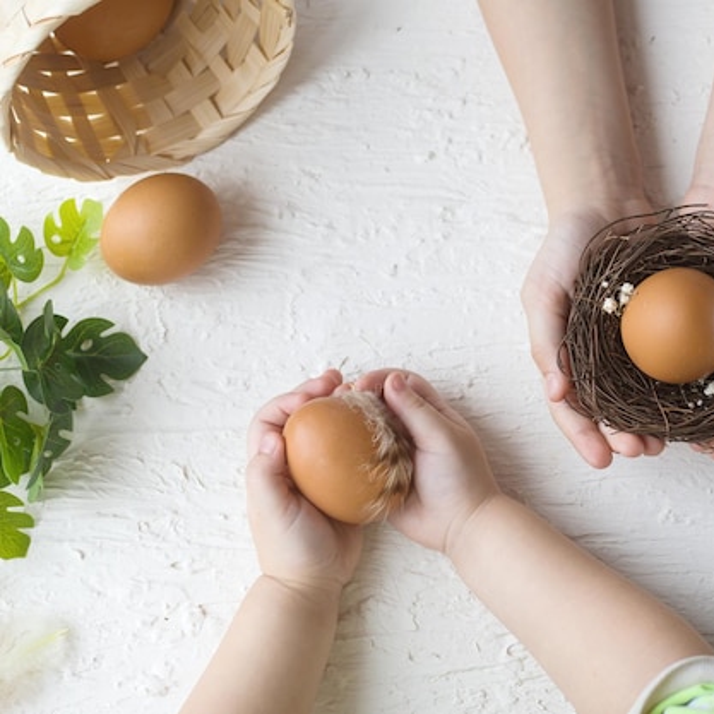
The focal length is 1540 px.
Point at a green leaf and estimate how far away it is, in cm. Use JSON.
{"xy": [48, 363], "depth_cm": 68.9}
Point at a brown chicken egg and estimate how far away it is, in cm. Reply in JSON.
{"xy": [350, 456], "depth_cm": 64.9}
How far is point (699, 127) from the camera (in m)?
0.730
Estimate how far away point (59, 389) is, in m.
0.688
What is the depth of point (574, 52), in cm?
71.0
